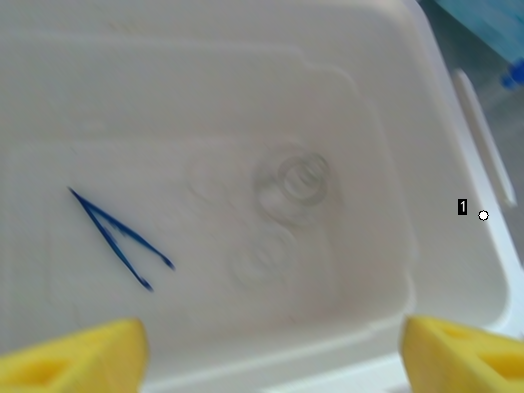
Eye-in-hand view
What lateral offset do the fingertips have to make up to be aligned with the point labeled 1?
right by 11.6 cm
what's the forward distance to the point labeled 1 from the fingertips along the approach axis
9.5 cm
